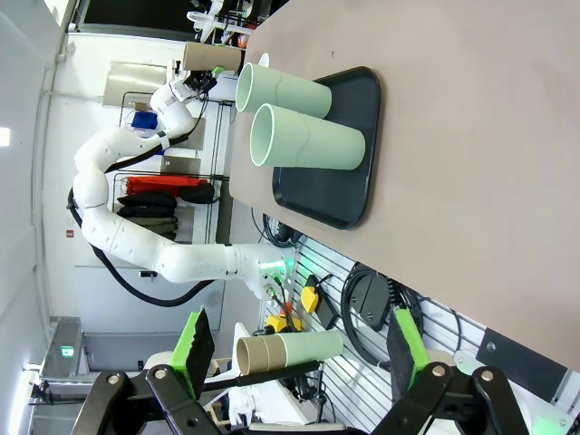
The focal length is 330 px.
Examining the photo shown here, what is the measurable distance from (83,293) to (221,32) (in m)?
3.917

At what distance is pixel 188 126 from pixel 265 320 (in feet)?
2.353

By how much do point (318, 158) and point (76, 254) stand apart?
4.481m

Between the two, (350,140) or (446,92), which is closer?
(446,92)

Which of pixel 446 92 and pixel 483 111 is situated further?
pixel 446 92

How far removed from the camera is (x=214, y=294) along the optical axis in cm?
448.9

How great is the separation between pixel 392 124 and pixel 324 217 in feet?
0.681

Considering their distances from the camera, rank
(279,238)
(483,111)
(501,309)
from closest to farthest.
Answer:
(501,309) → (483,111) → (279,238)

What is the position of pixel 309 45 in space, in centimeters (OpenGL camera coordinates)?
(3.9, 39.1, -64.4)

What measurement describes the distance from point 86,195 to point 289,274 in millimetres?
635

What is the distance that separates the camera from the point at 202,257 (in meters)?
0.903

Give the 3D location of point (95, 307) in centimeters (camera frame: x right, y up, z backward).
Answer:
(-286.8, -121.7, -409.3)

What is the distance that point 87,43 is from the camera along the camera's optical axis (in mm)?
3180

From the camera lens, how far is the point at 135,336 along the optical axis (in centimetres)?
463.6

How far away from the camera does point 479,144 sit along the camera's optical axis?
12.11 inches

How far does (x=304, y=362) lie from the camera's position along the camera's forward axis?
0.710 m

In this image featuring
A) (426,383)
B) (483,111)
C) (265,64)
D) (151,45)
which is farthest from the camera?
(151,45)

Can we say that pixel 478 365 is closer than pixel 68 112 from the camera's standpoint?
Yes

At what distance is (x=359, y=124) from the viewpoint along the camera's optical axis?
49.8cm

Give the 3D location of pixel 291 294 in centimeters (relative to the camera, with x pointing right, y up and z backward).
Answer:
(-0.2, -21.3, -97.4)

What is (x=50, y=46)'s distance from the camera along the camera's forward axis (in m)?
2.662

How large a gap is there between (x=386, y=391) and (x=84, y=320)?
4.879 metres

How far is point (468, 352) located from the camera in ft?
1.473
